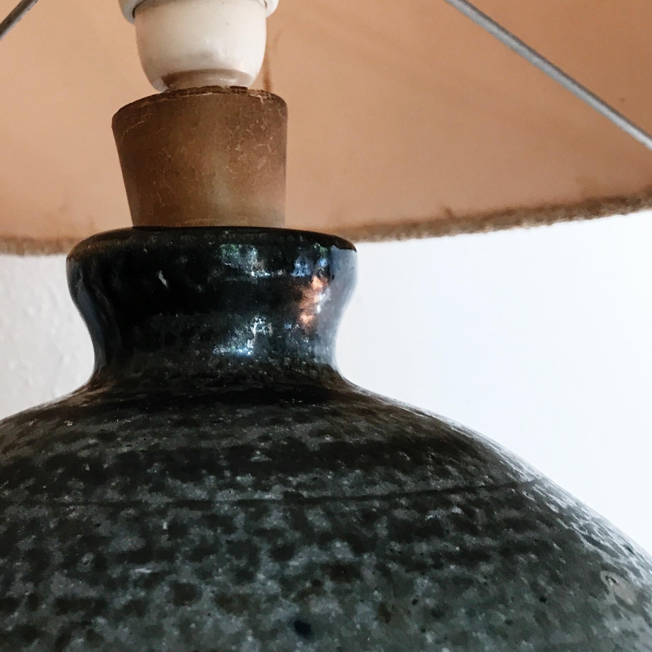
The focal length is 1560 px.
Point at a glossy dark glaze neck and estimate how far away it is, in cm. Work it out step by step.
Location: (211, 300)
Edge pixels: (76, 302), (349, 298)
Size in the image = sqrt((349 - 76)^2 + (302 - 298)^2) = 273 px
Physical size: about 5.6 cm
Depth = focal length * physical size / size in the image = 1560 * 5.6 / 273 = 32.0 cm
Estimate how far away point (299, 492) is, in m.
0.28
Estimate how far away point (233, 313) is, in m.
0.32
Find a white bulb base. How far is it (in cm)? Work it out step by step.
Location: (201, 39)
Edge pixels: (137, 42), (265, 37)
Size in the image = sqrt((265 - 137)^2 + (42 - 37)^2) = 128 px
Physical size: about 2.8 cm
Depth = focal length * physical size / size in the image = 1560 * 2.8 / 128 = 34.1 cm
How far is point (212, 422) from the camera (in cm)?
29.3
